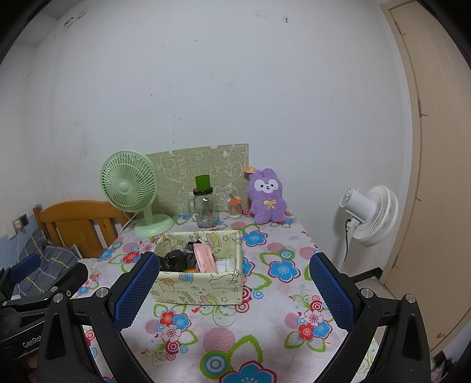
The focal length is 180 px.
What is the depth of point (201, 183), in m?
0.613
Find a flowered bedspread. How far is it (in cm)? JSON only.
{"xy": [283, 334], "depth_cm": 24.9}
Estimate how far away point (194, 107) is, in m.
0.636
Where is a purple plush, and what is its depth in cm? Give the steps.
Pixel: (265, 188)
Edge pixels: (250, 199), (281, 193)
Span in the image = √((281 − 250)² + (199 − 193)²) = 32 px
True span ≈ 11.9 cm
Depth = focal length × true span ÷ span in the image = 180 × 11.9 ÷ 32 = 66.9 cm
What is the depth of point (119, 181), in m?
0.485
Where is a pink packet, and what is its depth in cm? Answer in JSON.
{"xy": [205, 259], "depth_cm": 36.1}
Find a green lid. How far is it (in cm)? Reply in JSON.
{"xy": [203, 184], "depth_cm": 61.3}
